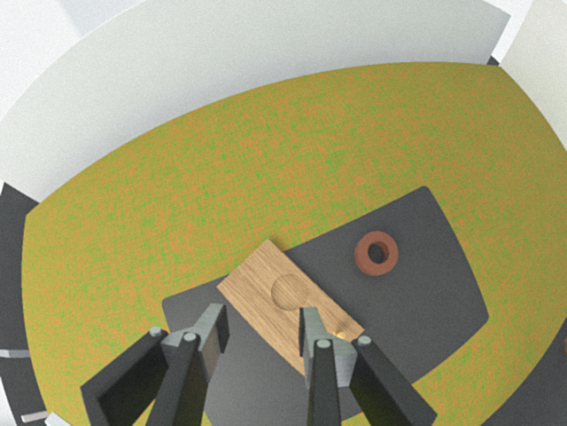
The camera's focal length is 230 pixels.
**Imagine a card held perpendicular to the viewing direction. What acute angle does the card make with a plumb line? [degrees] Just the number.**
69

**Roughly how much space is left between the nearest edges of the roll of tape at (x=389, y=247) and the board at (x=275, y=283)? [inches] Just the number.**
2

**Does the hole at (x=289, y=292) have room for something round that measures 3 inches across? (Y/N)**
N

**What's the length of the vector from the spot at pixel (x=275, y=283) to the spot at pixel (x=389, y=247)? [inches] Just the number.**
6

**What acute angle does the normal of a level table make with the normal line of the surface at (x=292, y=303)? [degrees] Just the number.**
0

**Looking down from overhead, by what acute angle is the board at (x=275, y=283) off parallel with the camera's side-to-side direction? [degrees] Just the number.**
46

